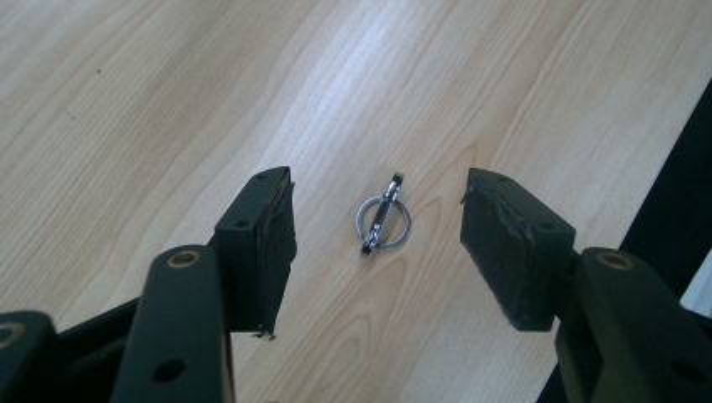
### Estimate the true distance between the point at (378, 31) and the point at (101, 39). I need it in cm.
17.4 cm

### Is the point at (256, 229) more than 10 cm from where the picture was taken? Reply YES or NO.
NO

### How far does the point at (654, 222) lie from the point of view of this shot? I need it in cm.
21.1 cm

### Out of the point at (101, 39) and the point at (533, 298), which is closer in?
the point at (533, 298)

### the camera and the point at (655, 66) more than 38 cm apart? Reply YES or NO.
NO

### Judging from the image, how far is the point at (499, 31) from the point at (533, 298)? I need it in cm.
20.2 cm

### What's the z-distance of the point at (378, 31) from the camera? I need it in cm.
22.8 cm

### How far from the point at (654, 222) is the point at (256, 229)? I need it in cm.
23.6 cm

